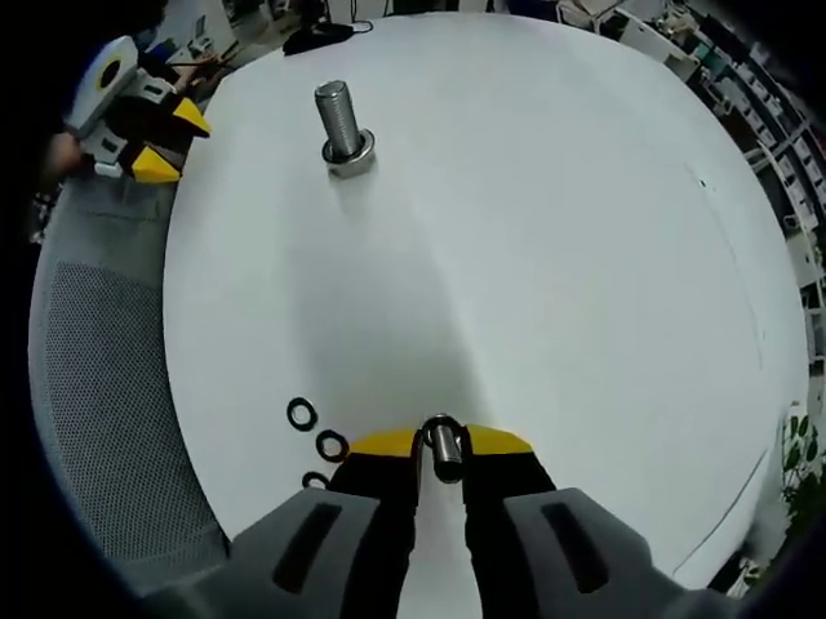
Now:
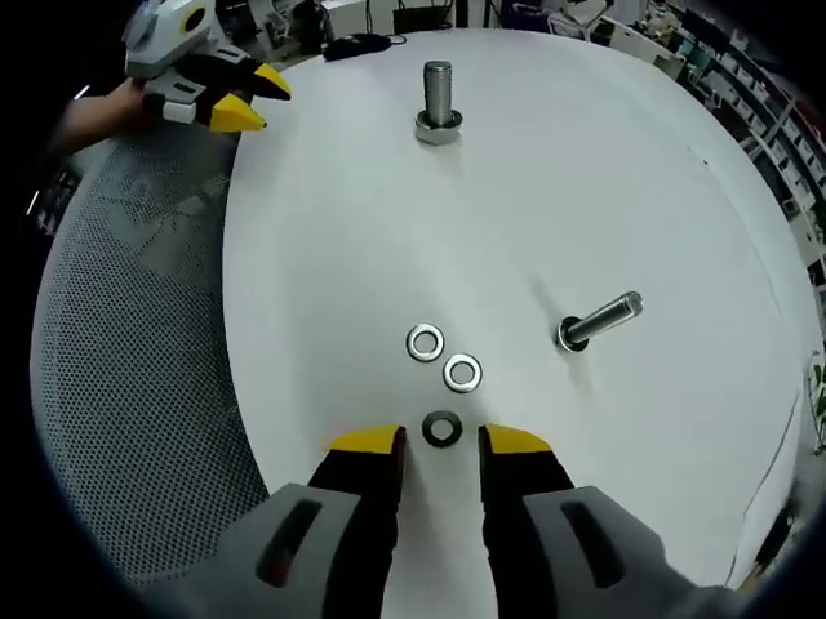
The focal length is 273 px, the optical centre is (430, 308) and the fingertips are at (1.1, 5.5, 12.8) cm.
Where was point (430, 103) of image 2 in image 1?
[332, 133]
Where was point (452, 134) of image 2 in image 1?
[362, 163]
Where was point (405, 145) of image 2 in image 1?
[315, 179]
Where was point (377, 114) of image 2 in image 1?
[303, 135]
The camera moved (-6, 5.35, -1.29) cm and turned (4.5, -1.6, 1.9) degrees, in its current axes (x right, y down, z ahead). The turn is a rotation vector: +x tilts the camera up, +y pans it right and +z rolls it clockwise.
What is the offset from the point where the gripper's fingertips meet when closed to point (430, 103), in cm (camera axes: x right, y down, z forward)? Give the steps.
Match in image 1: (332, 133)
Lens distortion: too large to triangulate
Depth by eye ≈ 15.5 cm
Right of the camera ≈ 0.0 cm
Down from the camera ≈ -14.7 cm
From the fingertips = (right, down, depth) - fingertips = (0.0, -14.7, 15.5) - (1.1, 5.5, 12.8) = (-1.1, -20.2, 2.7) cm
Between the fingers? no
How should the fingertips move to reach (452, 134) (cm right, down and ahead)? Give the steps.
Match in image 1: (362, 163)
Lens distortion: too large to triangulate
Depth by eye ≈ 17.7 cm
Right of the camera ≈ 1.7 cm
Down from the camera ≈ -13.2 cm
From the fingertips = (right, down, depth) - fingertips = (1.7, -13.2, 17.7) - (1.1, 5.5, 12.8) = (0.6, -18.7, 4.9) cm
Between the fingers? no
